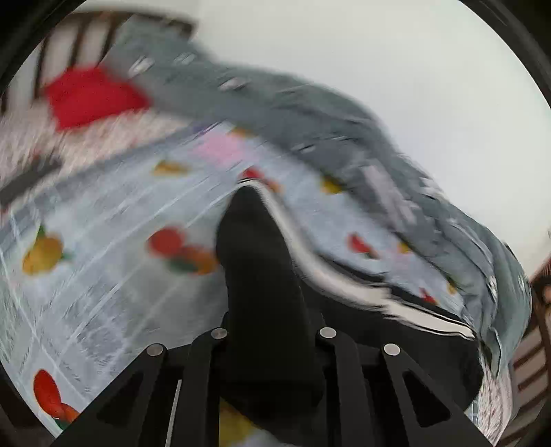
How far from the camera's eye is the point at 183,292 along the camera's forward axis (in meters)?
0.19

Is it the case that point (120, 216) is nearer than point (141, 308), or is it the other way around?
point (141, 308)

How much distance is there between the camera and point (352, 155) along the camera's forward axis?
1.413ft

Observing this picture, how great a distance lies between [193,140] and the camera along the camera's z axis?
1.311 ft

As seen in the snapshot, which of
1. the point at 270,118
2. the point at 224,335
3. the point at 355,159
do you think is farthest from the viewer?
the point at 270,118

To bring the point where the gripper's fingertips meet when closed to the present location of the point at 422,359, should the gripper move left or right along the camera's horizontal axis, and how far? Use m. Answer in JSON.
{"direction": "right", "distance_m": 0.246}

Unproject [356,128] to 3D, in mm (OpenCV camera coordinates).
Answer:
(209, -272, 440)

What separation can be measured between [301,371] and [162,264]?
18.9cm

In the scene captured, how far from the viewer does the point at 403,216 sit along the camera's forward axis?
42.2cm

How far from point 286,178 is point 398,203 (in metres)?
0.27

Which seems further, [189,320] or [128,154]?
[128,154]

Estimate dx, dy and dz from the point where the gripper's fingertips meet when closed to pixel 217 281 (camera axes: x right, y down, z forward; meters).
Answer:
(-0.058, 0.010, 0.088)

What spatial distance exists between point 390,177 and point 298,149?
0.23 metres

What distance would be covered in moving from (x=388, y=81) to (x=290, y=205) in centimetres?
62.9

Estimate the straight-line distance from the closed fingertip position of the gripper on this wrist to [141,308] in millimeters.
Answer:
126

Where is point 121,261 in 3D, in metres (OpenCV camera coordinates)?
(-0.155, 0.023, 0.180)

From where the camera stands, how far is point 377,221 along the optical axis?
0.47 meters

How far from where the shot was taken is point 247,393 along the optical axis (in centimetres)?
6.0

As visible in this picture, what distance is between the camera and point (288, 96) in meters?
0.45

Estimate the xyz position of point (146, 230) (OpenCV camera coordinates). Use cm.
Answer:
(-14.7, -1.0, 21.9)

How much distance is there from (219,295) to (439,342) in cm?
41.2

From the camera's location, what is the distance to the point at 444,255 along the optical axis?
423mm

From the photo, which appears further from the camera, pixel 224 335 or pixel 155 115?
pixel 155 115

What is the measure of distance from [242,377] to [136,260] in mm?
185

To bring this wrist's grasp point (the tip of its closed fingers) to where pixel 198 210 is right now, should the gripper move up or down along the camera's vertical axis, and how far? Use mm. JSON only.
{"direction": "up", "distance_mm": 74}

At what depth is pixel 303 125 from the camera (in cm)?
46.2

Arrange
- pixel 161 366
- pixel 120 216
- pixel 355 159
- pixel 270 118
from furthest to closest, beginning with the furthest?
pixel 270 118, pixel 355 159, pixel 120 216, pixel 161 366
